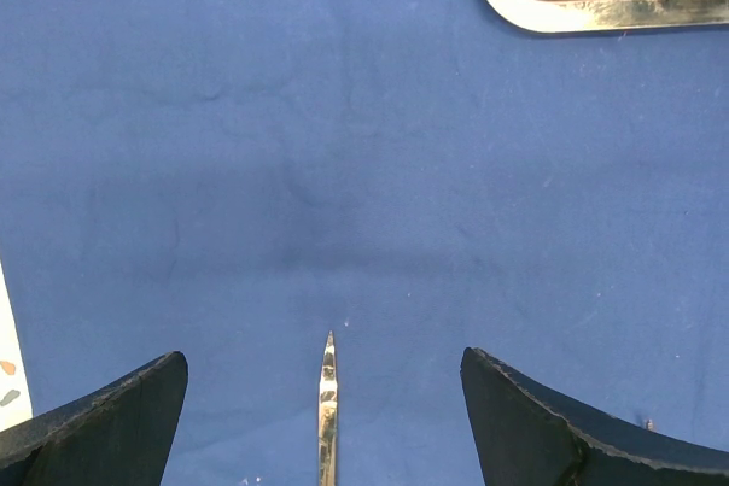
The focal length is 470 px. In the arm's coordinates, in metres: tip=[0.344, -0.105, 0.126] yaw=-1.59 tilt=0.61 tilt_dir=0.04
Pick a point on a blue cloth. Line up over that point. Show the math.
Blue cloth: pixel (237, 173)
Spot straight below the gripper: (341, 279)
Gap right in the picture ≈ -0.053 m
Gap up in the picture ≈ 0.055 m
Picture right, in the arm's axes = (cos(yaw), sin(yaw)) = (cos(-1.59), sin(-1.59)) = (-0.019, -1.000)
Picture up, in the arm's axes = (-sin(yaw), cos(yaw)) = (1.000, -0.019)
Move = gap right × picture right + gap up × picture up = -0.053 × (-0.019, -1.000) + 0.055 × (1.000, -0.019) = (0.056, 0.052) m
Goal = tip + move = (0.344, -0.105) + (0.056, 0.052) = (0.400, -0.053) m
Distance to move = √(0.056² + 0.052²) = 0.076 m
Lined up before the move (within 0.02 m)? 0.076 ≥ 0.02, so no
